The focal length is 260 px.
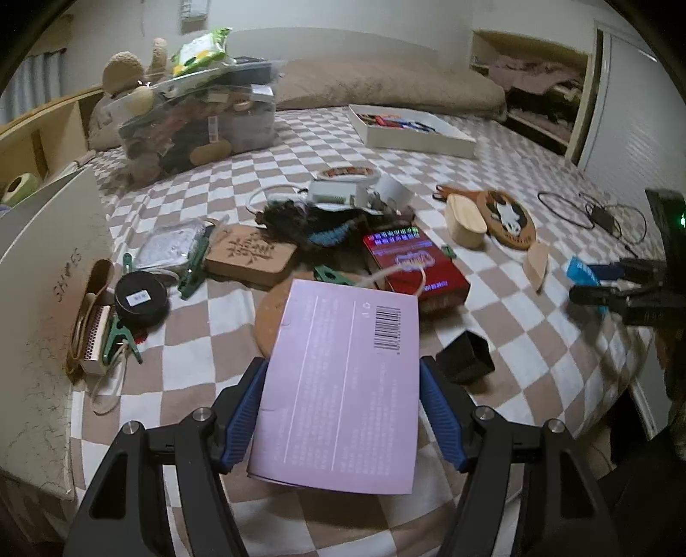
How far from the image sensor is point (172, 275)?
20.0 centimetres

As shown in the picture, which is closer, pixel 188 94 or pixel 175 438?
pixel 175 438

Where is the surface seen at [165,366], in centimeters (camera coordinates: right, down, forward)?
(-12.1, 5.1, 14.8)

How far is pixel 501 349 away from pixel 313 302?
0.145 metres

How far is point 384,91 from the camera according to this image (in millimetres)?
801

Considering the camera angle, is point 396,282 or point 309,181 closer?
point 396,282

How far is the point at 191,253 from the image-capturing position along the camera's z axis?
0.210 metres

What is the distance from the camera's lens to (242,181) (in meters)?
0.354

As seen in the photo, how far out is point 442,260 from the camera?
0.187m

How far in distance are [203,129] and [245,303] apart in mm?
428

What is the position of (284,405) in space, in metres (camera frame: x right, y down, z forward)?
(-0.021, 0.043, 0.093)

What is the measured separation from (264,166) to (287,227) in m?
0.249

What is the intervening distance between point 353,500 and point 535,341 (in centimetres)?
18.1

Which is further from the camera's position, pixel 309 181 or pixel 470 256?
pixel 309 181

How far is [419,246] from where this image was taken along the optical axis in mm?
202

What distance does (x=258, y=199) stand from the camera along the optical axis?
31.1cm

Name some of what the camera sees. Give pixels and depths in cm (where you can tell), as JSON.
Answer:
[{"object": "round cork mat", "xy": [269, 317], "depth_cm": 17.7}, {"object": "white shoebox lid", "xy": [46, 274]}, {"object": "black round tin", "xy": [139, 295], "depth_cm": 16.6}, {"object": "carved cork square", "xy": [251, 254], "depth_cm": 21.3}, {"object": "small black cup", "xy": [464, 357], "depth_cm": 13.8}, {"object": "green clip", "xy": [330, 274], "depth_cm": 19.7}]

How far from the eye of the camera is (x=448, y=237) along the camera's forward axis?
0.269 metres
